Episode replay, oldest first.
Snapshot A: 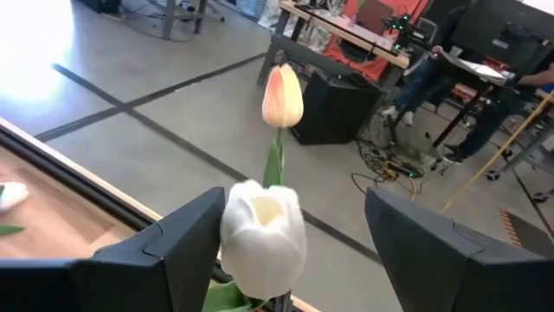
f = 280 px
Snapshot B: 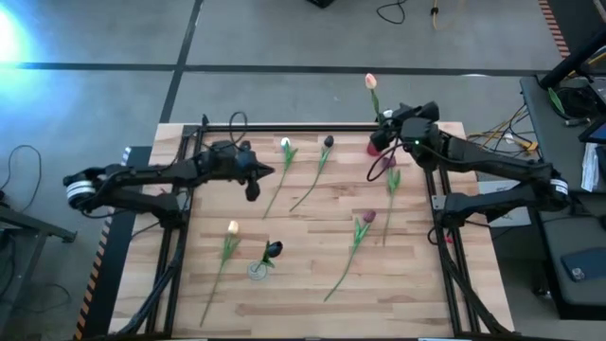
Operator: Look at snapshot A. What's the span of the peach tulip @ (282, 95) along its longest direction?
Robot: 48 millimeters
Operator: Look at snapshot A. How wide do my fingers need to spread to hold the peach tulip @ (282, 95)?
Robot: 29 millimeters
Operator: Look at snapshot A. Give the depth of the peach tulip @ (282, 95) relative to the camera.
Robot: 214 millimeters
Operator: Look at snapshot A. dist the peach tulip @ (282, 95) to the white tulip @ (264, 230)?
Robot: 139 millimeters
